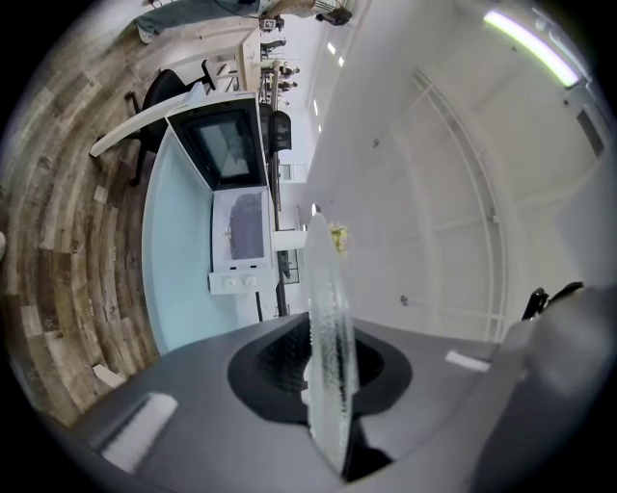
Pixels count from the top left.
depth to the plate @ (328, 338): 0.08 m
camera distance pixel (388, 291) minus pixel (203, 321): 2.29 m
d(pixel (178, 305), pixel (409, 327)): 3.16 m
pixel (409, 327) depth: 2.15 m
camera range to pixel (178, 305): 0.28 m
pixel (377, 161) depth value: 2.65 m
pixel (400, 317) distance from viewpoint: 2.36 m
